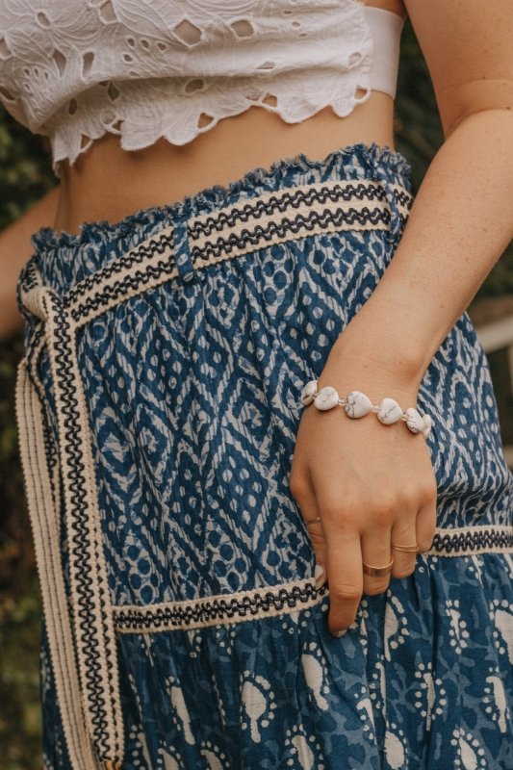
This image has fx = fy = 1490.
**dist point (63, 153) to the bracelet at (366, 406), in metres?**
Close to 0.315 metres.

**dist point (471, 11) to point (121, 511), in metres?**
Close to 0.352 metres.

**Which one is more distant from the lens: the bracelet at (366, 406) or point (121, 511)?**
It would be point (121, 511).

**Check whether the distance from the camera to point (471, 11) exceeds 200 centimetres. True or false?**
false

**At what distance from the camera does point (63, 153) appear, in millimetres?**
That's 965 millimetres.

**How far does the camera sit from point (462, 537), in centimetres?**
It's about 85.0 centimetres away.

